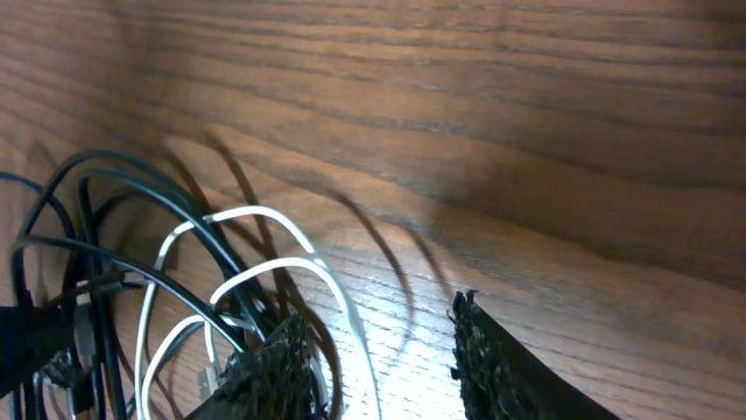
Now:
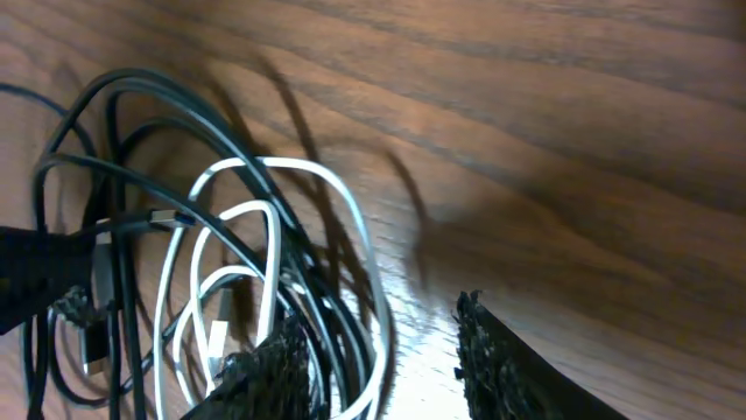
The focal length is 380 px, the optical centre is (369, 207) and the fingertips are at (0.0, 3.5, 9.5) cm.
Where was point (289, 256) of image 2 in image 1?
[242, 303]
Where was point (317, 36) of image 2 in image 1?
[254, 114]
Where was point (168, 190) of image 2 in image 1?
[132, 261]
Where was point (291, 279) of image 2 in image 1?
[247, 323]
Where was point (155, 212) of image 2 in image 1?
[127, 273]
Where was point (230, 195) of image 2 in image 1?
[193, 252]
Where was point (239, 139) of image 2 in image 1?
[196, 203]
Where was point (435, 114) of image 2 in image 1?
[352, 176]
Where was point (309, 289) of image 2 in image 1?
[261, 330]
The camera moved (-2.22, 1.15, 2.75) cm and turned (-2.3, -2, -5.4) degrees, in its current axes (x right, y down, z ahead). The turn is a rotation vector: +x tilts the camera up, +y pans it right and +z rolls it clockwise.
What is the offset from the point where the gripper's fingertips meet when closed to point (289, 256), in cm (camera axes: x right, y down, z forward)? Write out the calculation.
In image 1: (242, 303)
Lens distortion: small
Corrected for the turn = (242, 303) rotated by (2.3, 2, 5.4) degrees = (250, 275)
Disparity in x = 250 − 289 = -39 px
Pixels from centre = 250 − 369 = -119 px
Depth = (focal length × move right − pixels from centre × move ahead) ÷ disparity = (380 × (-2.22) − (-119) × 2.75) ÷ (-39) = (-843.6 − (-327.25)) ÷ (-39) = -516.35 ÷ (-39) = 13.2 cm
Right of the camera = (x − centre x) × depth ÷ focal length = (289 − 369) × 13.2 ÷ 380 = -2.8 cm
Down from the camera = (y − centre y) × depth ÷ focal length = (256 − 207) × 13.2 ÷ 380 = 1.7 cm
From the fingertips = (right, down, depth) − fingertips = (-2.8, 1.7, 13.2) − (0.0, 3.5, 9.5) = (-2.8, -1.8, 3.7) cm
If I closed now, would that point be between the fingertips? no
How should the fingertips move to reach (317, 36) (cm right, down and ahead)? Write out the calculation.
In image 1: (254, 114)
Lens distortion: small
Corrected for the turn = (254, 114) rotated by (2.3, 2, 5.4) degrees = (277, 89)
Disparity in y = 89 − 36 = 53 px
Pixels from centre = 89 − 207 = -118 px
Depth = (focal length × move down − pixels from centre × move ahead) ÷ disparity = (380 × 1.15 − (-118) × 2.75) ÷ 53 = (437 − (-324.5)) ÷ 53 = 761.5 ÷ 53 = 14.4 cm
Right of the camera = (x − centre x) × depth ÷ focal length = (317 − 369) × 14.4 ÷ 380 = -2.0 cm
Down from the camera = (y − centre y) × depth ÷ focal length = (36 − 207) × 14.4 ÷ 380 = -6.5 cm
From the fingertips = (right, down, depth) − fingertips = (-2.0, -6.5, 14.4) − (0.0, 3.5, 9.5) = (-2.0, -10.0, 4.9) cm
If I closed now, would that point be between the fingertips? no
